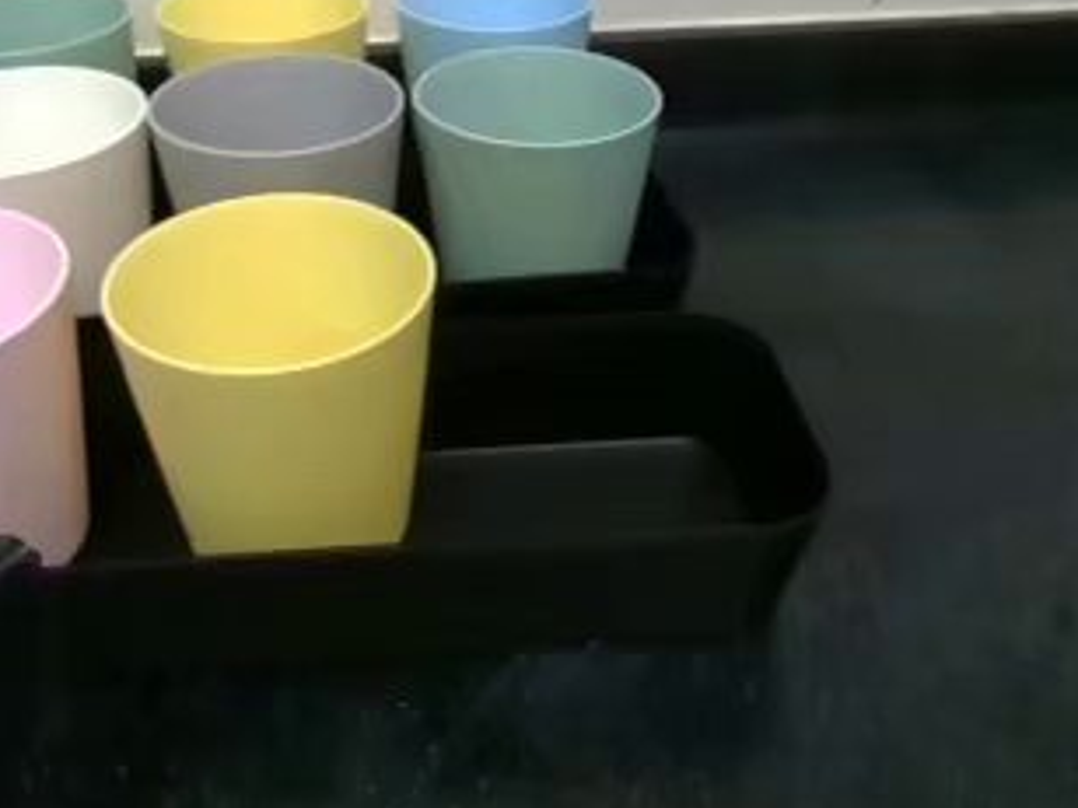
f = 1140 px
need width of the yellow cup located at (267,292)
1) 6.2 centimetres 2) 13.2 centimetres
1

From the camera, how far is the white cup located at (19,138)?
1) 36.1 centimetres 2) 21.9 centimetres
1

